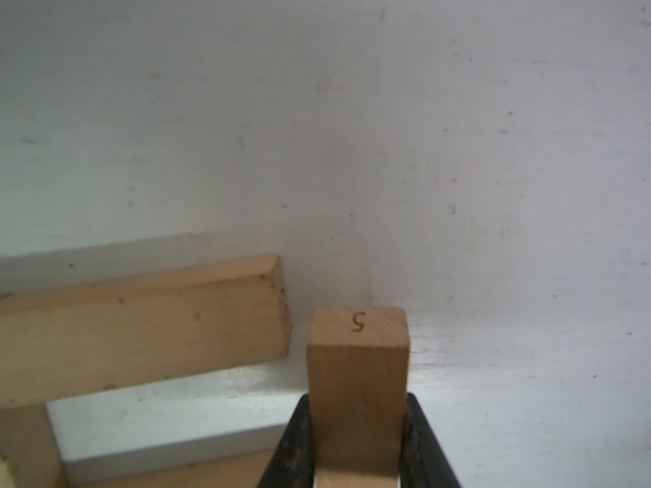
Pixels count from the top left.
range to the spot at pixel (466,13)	7.8 centimeters
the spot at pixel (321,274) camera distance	9.6 centimeters
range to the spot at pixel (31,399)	9.0 centimeters
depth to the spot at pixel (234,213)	9.2 centimeters
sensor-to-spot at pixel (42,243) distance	9.4 centimeters
